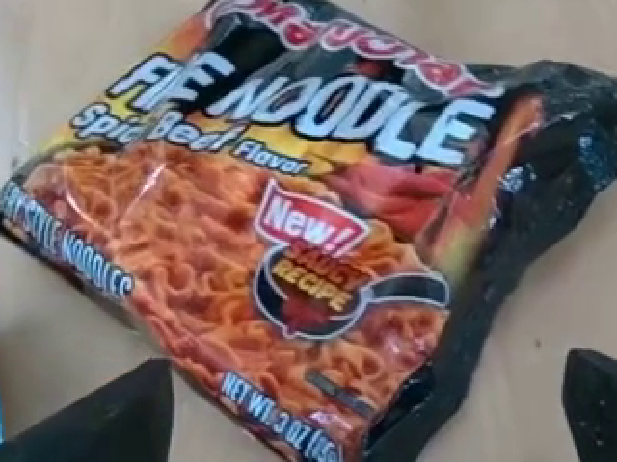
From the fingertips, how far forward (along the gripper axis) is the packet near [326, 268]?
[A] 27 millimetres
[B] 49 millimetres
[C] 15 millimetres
A
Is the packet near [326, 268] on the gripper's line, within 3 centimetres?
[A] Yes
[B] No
A
